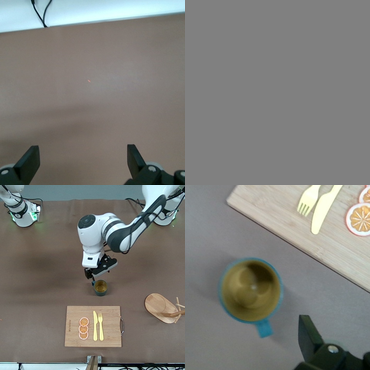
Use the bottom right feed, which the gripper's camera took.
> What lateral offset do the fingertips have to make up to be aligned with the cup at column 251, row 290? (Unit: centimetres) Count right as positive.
0.9
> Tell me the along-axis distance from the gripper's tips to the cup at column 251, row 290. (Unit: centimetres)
18.8
